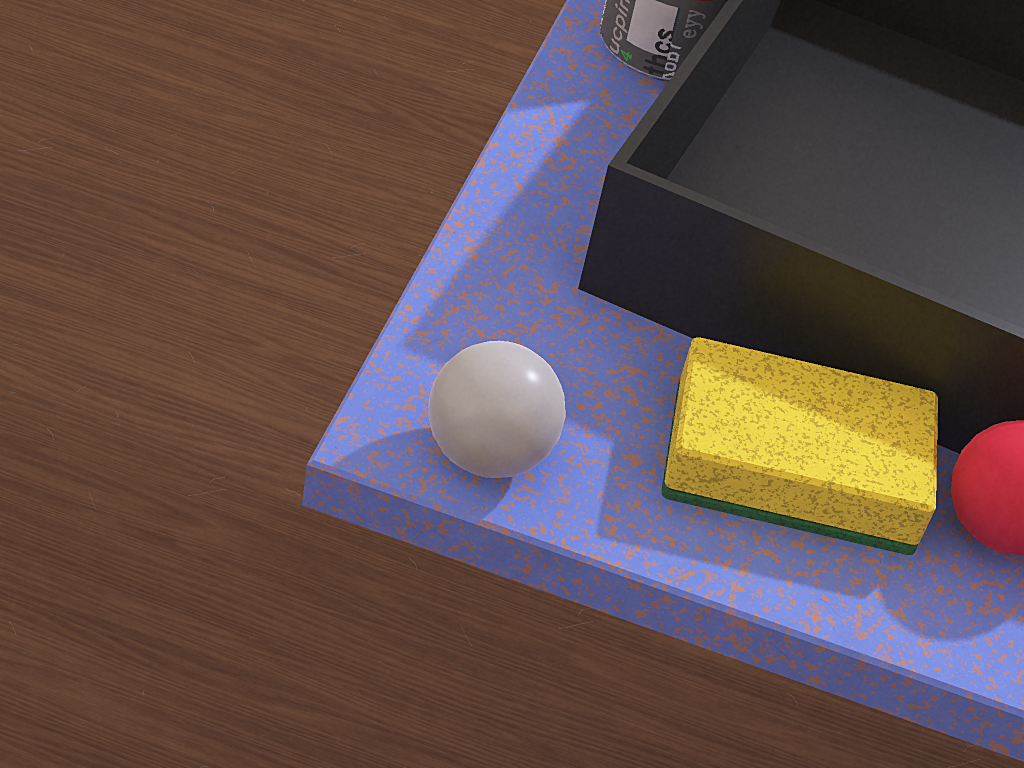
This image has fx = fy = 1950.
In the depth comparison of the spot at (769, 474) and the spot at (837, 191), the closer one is the spot at (769, 474).
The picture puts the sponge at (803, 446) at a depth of 0.815 metres.
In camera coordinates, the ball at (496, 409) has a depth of 0.778 metres.
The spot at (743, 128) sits 1.008 metres from the camera.
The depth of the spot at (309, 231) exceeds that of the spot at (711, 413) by 1.257 metres.
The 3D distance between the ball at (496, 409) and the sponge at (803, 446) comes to 0.134 metres.
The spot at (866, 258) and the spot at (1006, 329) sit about 0.141 metres from each other.
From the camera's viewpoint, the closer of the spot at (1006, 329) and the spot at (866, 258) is the spot at (1006, 329).
